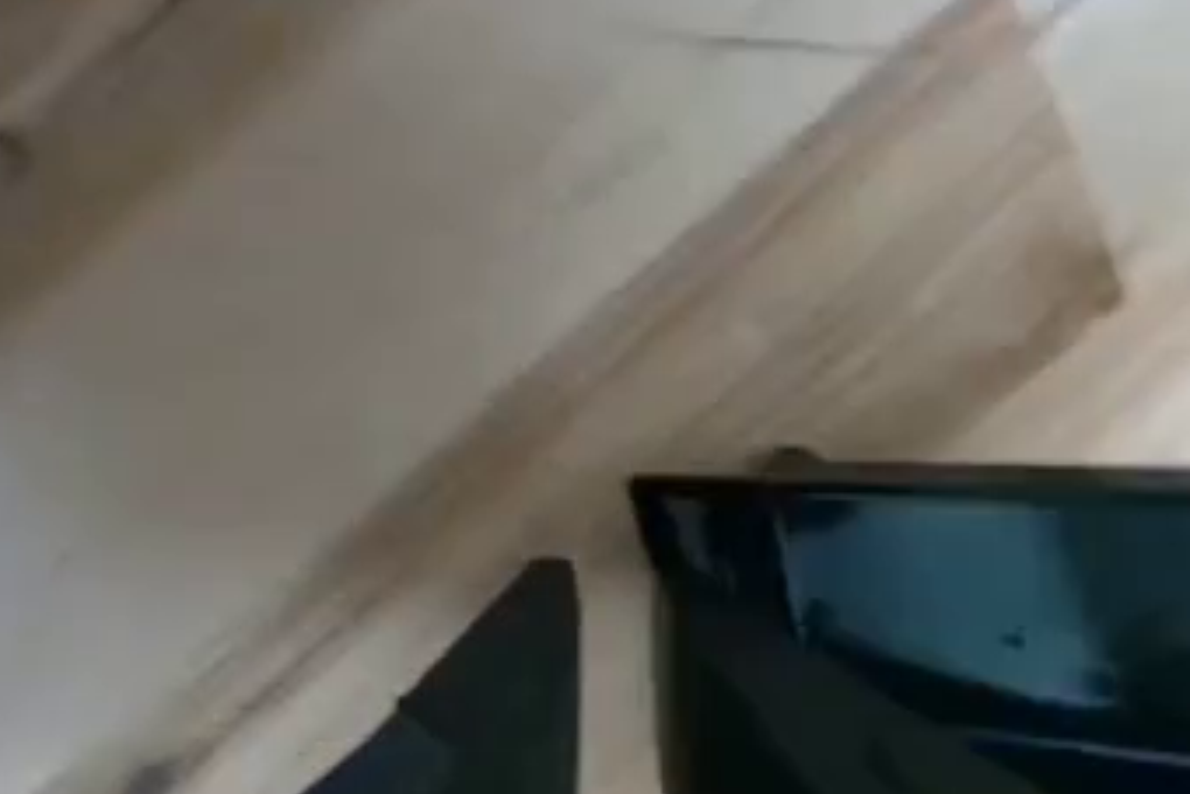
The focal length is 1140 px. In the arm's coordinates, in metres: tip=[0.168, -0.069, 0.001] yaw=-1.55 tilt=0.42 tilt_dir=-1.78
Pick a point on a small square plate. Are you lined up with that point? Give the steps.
Small square plate: pixel (1048, 627)
Spot straight below the gripper: (607, 591)
Error right in the image ≈ 0.031 m
Error up in the image ≈ 0.004 m
Image right, in the arm's axes = (cos(yaw), sin(yaw)) = (cos(-1.55), sin(-1.55)) = (0.021, -1.000)
Image up, in the arm's axes = (-sin(yaw), cos(yaw)) = (1.000, 0.021)
Move = error right · image right + error up · image up = 0.031 · (0.021, -1.000) + 0.004 · (1.000, 0.021) = (0.005, -0.031) m
New position = tip + move = (0.168, -0.069) + (0.005, -0.031) = (0.173, -0.100) m
Length of the move = √(0.005² + (-0.031)²) = 0.031 m
Lined up (within 0.02 m)? 0.031 ≥ 0.02, so no
